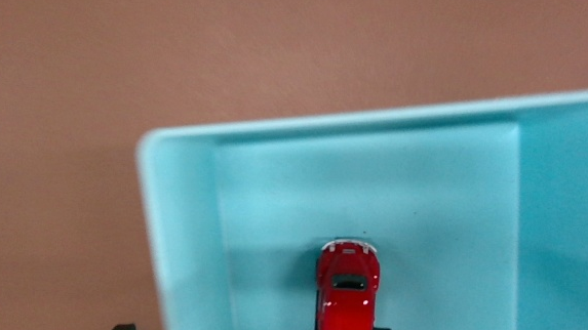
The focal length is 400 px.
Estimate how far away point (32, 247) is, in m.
0.32
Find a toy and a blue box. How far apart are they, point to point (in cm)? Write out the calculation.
Toy: pixel (348, 263), depth ≈ 27.7 cm
Blue box: pixel (478, 199), depth ≈ 28.6 cm
Difference in the image plane ≈ 10.6 cm
Depth difference = 28.6 - 27.7 = 0.9 cm
Total distance = √(difference in the image plane² + depth difference²) = √(10.6² + 0.9²) = 10.6 cm
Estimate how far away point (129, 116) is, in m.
0.30
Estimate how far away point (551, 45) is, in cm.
26.3
